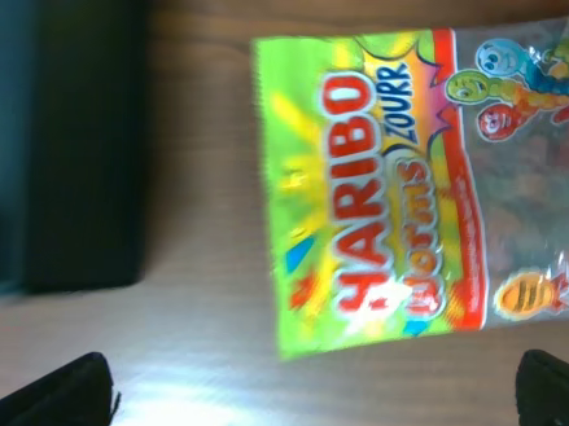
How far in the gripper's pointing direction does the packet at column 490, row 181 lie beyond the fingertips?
9.8 centimeters.
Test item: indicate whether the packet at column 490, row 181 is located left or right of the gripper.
Right.
